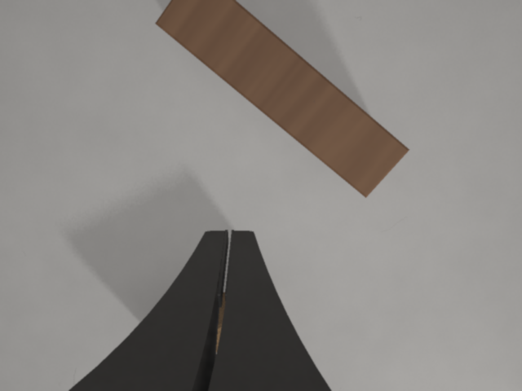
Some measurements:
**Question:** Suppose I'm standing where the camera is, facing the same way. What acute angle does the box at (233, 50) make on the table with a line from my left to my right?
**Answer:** around 39°

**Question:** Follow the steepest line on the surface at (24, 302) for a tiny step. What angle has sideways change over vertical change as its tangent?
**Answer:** around 90°

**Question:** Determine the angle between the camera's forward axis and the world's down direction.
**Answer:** around 13°

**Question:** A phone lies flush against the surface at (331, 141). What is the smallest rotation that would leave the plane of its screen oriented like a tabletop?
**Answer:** around 0°

